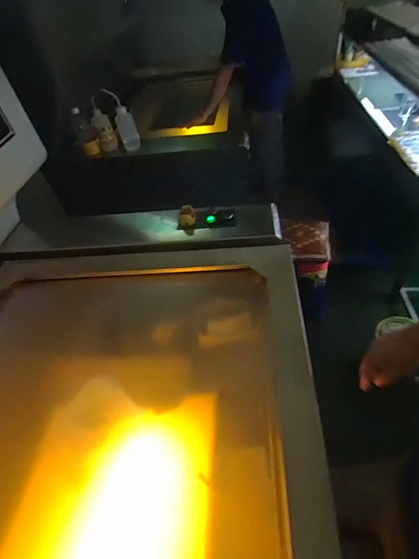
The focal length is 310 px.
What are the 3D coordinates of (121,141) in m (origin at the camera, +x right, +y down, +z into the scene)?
(-0.400, -0.632, 1.414)

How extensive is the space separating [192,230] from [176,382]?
0.456 metres

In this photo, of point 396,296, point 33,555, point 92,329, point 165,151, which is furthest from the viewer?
point 396,296

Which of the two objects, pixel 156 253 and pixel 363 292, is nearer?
pixel 156 253

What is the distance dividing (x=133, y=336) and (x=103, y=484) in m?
0.423

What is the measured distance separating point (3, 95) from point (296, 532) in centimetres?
114.0

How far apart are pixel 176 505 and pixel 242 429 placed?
262mm

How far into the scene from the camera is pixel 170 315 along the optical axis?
104.7 cm

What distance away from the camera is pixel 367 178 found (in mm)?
1582

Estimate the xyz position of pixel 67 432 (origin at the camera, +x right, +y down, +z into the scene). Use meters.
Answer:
(-0.363, 0.393, 0.827)

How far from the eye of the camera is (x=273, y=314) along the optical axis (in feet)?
2.516

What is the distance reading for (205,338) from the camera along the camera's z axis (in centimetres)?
93.1

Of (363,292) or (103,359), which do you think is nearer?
(103,359)

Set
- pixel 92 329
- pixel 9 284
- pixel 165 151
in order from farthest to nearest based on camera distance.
pixel 165 151, pixel 92 329, pixel 9 284

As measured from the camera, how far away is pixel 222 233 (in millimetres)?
932

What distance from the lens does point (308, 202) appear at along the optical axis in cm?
199.2

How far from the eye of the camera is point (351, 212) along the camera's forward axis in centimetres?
175.0

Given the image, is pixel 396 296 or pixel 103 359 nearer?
pixel 103 359

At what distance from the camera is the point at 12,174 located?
2.857 feet

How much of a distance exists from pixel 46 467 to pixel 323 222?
1.599 meters

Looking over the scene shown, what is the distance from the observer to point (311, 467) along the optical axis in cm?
61.4

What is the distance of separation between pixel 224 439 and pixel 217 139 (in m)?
1.263

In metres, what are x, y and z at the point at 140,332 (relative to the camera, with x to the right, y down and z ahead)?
(-0.235, 0.182, 1.080)
